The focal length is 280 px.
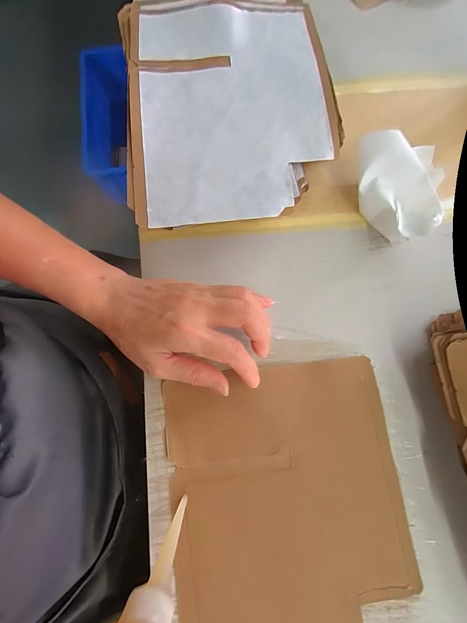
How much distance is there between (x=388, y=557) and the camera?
23.3 cm

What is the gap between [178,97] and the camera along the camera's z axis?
278mm

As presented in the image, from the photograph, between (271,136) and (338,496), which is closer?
(338,496)

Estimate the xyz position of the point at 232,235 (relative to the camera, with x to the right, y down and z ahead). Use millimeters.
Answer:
(-1, -78, 291)

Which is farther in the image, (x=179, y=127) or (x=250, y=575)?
(x=179, y=127)

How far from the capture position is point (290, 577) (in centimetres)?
22.8

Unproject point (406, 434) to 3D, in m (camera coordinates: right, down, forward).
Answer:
(0.155, 0.110, 0.254)

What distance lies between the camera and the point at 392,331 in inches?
10.67

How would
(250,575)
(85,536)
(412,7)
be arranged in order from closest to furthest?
1. (250,575)
2. (85,536)
3. (412,7)

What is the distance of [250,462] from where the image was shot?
0.804ft

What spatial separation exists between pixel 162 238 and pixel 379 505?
0.314 meters

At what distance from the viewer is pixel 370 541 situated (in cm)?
23.5

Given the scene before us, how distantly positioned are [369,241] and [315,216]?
0.061 m

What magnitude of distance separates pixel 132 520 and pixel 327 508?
0.683 feet

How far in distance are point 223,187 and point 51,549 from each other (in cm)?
33.1

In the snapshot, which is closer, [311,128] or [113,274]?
[113,274]

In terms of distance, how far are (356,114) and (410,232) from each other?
174 mm

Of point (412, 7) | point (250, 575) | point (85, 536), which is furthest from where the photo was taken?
point (412, 7)

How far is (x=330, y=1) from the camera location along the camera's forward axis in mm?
356

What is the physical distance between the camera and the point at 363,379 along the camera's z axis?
26.0 cm

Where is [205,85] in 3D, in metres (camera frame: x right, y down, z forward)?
(-0.028, -0.224, 0.282)

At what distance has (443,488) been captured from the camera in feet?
0.807

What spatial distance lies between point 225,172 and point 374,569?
36.1cm
